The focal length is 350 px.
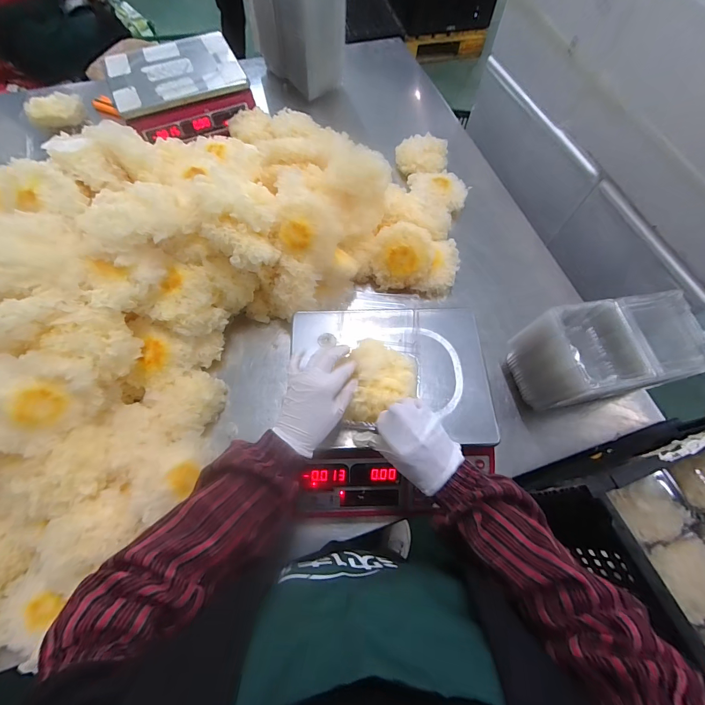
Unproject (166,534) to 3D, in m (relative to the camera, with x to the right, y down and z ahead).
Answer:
(-0.181, 0.177, 0.336)

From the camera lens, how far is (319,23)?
805 millimetres

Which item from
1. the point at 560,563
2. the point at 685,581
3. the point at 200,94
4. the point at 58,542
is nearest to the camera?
the point at 560,563

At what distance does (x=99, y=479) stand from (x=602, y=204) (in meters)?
1.252

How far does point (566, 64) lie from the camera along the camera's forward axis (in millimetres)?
900

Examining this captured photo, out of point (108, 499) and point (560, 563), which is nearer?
point (560, 563)

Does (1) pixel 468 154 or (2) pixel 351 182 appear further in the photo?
(1) pixel 468 154

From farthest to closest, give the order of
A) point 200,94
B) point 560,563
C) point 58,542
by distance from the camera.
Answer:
point 200,94, point 58,542, point 560,563

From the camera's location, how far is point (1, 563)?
0.463 meters

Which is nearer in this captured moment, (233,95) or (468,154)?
(233,95)

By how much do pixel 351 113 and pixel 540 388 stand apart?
3.103 feet

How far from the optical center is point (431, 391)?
0.506m

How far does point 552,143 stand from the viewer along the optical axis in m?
1.003

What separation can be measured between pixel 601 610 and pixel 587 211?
3.344 ft

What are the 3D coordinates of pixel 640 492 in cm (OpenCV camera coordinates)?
(44.9, 21.9, 53.8)

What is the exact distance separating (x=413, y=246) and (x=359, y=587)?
1.781ft

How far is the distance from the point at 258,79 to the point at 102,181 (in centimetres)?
71.7

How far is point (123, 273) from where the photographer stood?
0.507 m

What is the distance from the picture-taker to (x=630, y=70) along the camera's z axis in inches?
30.88

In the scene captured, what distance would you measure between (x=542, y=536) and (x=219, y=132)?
1005 millimetres

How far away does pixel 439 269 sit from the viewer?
685 millimetres

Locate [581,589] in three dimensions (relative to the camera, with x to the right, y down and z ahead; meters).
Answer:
(0.202, 0.209, 0.304)

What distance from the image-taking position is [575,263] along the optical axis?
1.051m
